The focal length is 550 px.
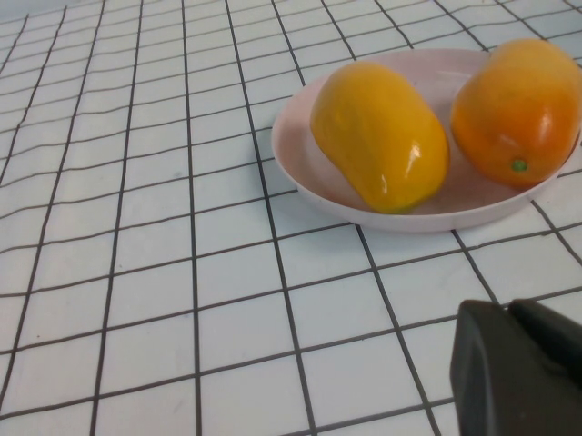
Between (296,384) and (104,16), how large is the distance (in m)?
0.544

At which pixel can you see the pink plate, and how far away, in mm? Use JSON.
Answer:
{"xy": [299, 153], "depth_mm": 366}

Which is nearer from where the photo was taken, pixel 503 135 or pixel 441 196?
pixel 503 135

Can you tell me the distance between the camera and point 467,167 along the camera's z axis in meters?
0.326

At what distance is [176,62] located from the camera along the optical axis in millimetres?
519

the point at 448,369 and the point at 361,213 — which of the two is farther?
the point at 361,213

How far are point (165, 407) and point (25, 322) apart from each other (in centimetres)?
10.8

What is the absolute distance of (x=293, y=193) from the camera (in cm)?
34.9

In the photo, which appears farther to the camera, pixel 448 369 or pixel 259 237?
pixel 259 237

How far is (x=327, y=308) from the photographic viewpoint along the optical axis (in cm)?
27.9

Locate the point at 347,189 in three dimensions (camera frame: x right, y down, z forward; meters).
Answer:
(0.037, -0.022, 0.336)

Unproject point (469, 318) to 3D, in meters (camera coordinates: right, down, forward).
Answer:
(0.034, 0.017, 0.102)

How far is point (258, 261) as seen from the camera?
311mm

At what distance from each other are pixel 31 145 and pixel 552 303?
395mm

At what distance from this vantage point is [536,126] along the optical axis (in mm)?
269

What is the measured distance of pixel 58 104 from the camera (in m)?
0.493

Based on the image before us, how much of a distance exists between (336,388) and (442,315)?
2.48 inches

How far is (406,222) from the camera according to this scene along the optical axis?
0.291 meters
